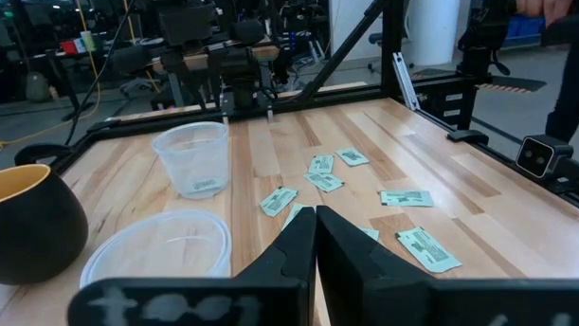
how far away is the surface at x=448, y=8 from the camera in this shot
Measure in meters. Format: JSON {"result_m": 3.853}
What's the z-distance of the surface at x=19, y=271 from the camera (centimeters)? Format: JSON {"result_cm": 30.0}
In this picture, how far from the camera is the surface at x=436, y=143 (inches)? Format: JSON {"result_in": 20.9}
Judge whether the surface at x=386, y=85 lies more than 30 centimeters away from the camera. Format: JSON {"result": true}
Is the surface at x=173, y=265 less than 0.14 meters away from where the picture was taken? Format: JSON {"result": false}
